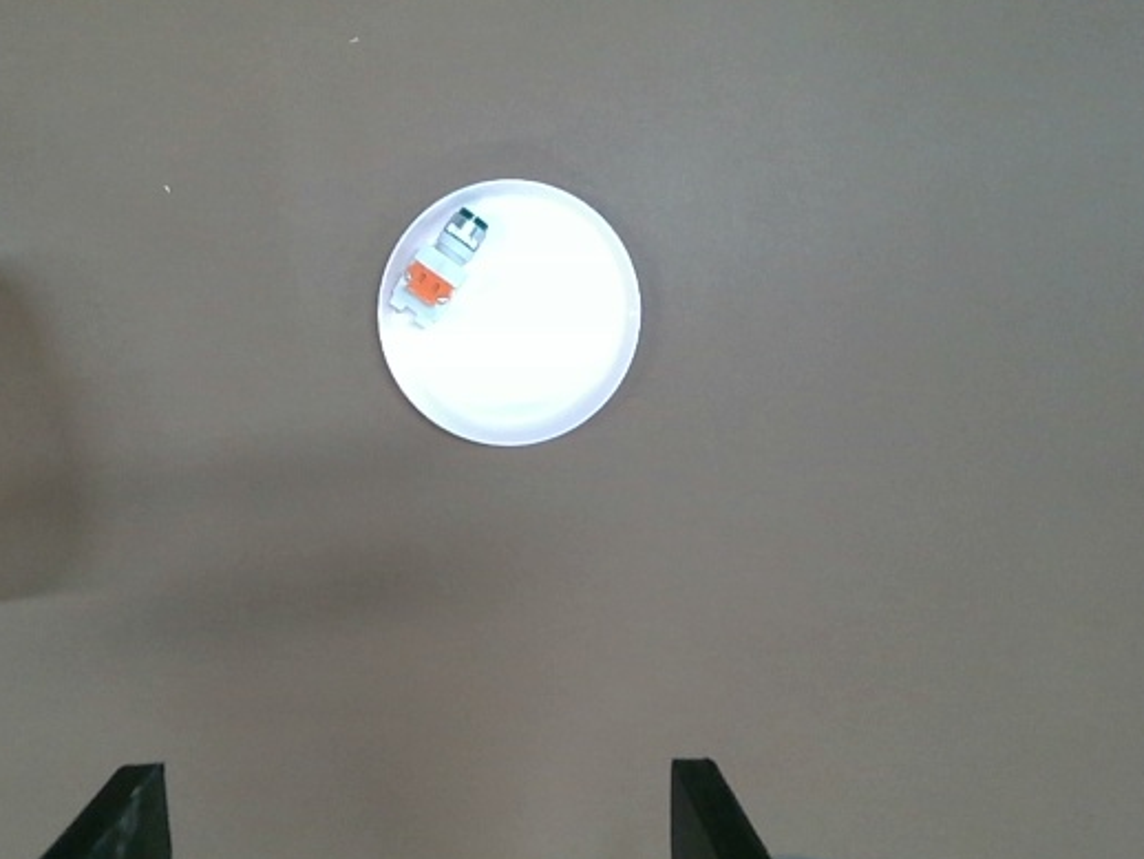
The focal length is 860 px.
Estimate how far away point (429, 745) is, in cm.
67.4
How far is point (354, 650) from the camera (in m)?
0.66
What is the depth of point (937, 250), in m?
0.60
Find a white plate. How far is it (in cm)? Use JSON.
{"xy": [531, 347], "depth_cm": 61.3}
